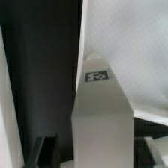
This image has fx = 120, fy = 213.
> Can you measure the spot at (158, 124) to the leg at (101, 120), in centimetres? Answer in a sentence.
The vector from the spot at (158, 124) to the leg at (101, 120) has a length of 19.6 cm.
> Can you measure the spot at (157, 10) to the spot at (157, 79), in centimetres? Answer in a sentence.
The vector from the spot at (157, 10) to the spot at (157, 79) has a length of 6.2 cm.
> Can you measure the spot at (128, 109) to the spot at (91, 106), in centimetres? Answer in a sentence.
The vector from the spot at (128, 109) to the spot at (91, 106) has a length of 2.0 cm.
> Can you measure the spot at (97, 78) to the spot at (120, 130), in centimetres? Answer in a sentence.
The vector from the spot at (97, 78) to the spot at (120, 130) has a length of 4.9 cm.
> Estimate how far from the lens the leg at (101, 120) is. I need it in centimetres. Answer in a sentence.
Relative to the camera, the leg at (101, 120) sits at a depth of 6.0 cm.
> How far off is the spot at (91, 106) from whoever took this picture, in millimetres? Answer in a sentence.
The distance between the lens and the spot at (91, 106) is 69 mm.
